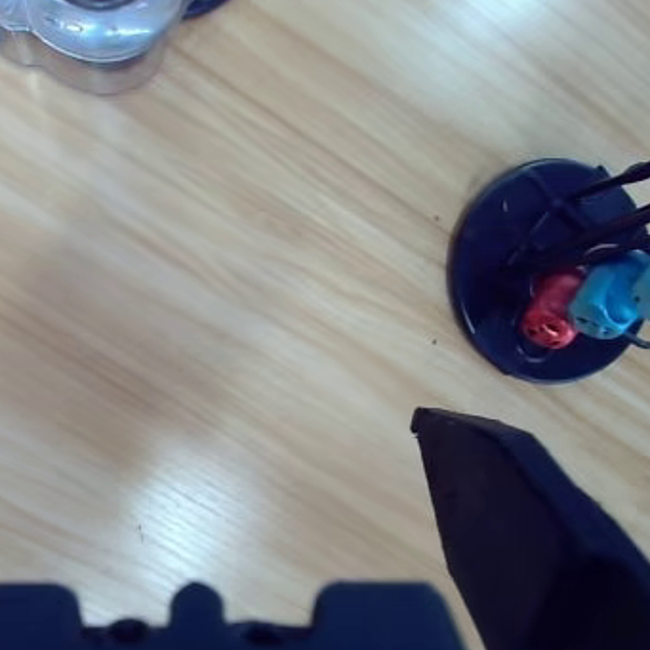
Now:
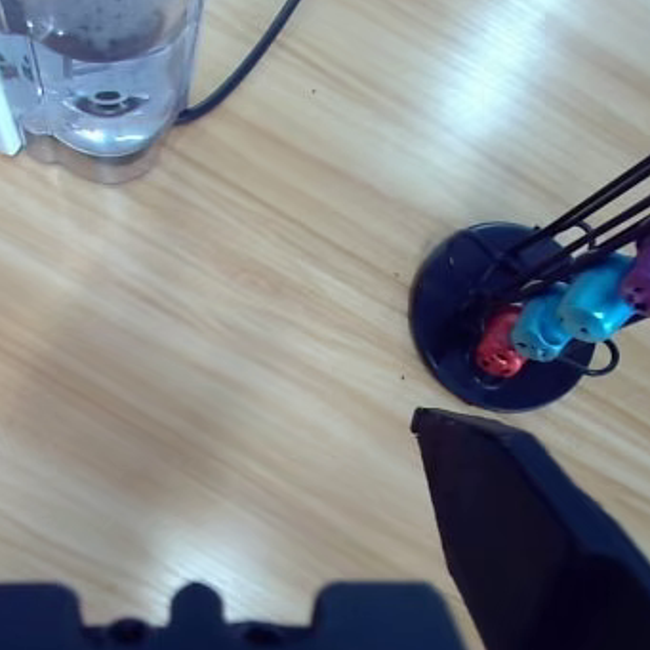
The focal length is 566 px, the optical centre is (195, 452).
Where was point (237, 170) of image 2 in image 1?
[255, 81]
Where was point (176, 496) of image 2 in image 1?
[176, 472]
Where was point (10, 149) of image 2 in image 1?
out of view
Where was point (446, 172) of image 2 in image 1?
[503, 92]
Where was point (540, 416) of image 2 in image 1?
[580, 388]
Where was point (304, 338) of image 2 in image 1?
[325, 293]
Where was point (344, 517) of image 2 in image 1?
[357, 495]
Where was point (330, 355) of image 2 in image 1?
[354, 313]
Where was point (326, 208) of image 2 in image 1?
[360, 133]
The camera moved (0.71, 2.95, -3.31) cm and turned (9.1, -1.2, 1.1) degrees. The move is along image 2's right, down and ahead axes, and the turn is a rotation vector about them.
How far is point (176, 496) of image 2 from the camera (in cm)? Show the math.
In image 1: (176, 472)
Lens distortion: small
With the camera's turn undone = (176, 472) rotated by (-9.1, 1.2, -1.1) degrees = (189, 564)
Shift in y = 564 - 496 = 68 px
Pixels from centre = 564 - 452 = 112 px
Depth = (focal length × move down - pixels from centre × move ahead) / shift = (566 × 2.95 - 112 × (-3.31)) / 68 = (1669.7 - (-370.72)) / 68 = 2040.42 / 68 = 30.0 cm
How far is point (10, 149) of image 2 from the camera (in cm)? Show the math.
In image 1: out of view, so can't triangulate
Depth by eye ≈ 30.1 cm
